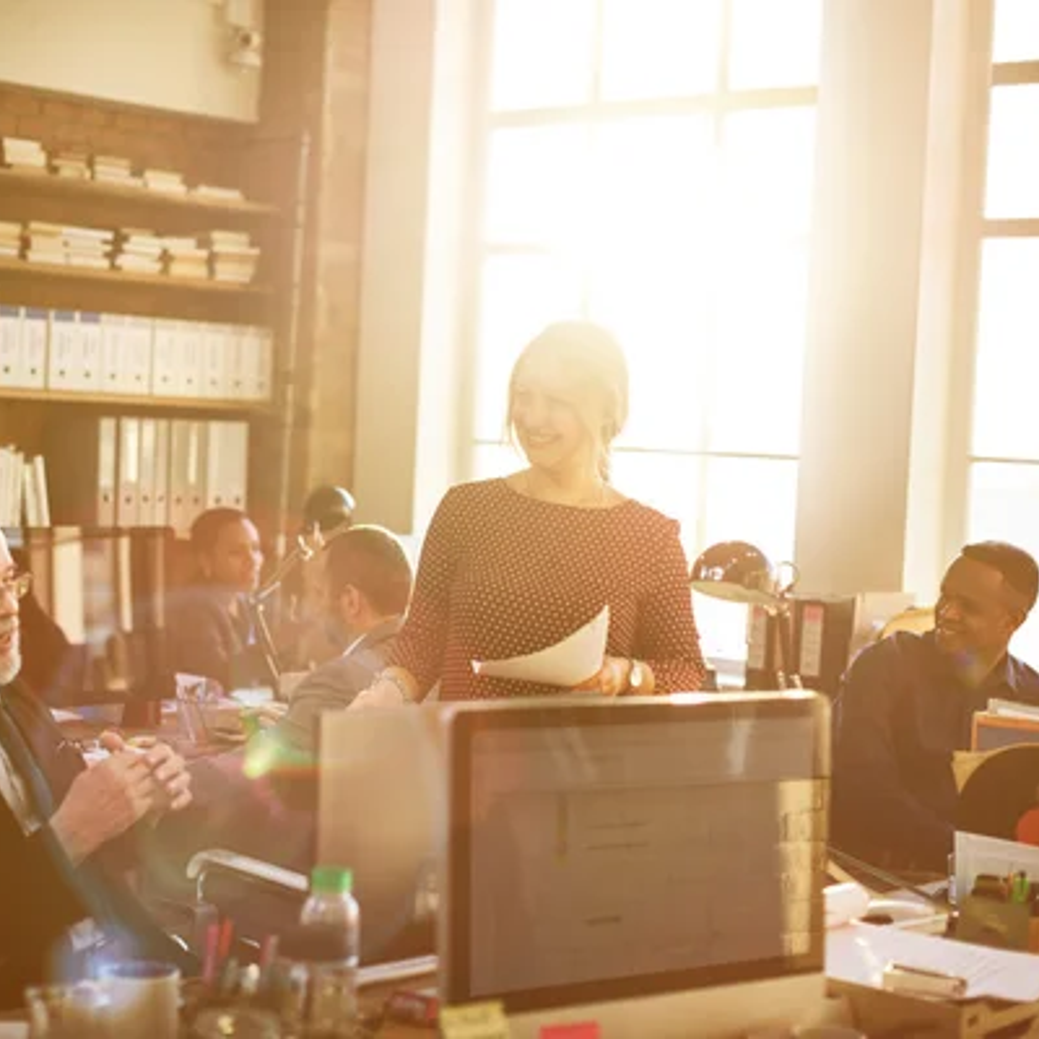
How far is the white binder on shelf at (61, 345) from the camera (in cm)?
661.3
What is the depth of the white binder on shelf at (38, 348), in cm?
654.3
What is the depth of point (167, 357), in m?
6.91
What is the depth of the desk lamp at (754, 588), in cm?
395.5
